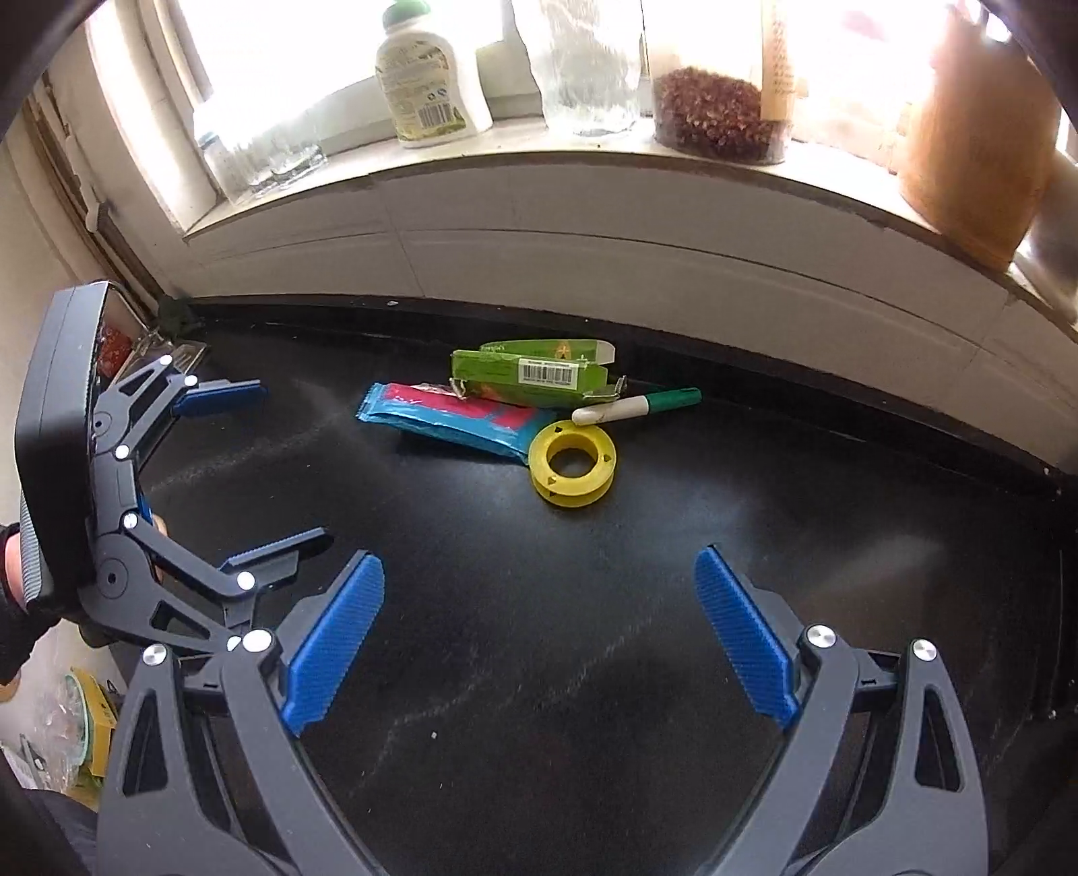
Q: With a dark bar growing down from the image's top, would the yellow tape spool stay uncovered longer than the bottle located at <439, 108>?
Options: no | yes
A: yes
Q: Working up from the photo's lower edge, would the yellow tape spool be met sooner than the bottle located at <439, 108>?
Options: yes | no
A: yes
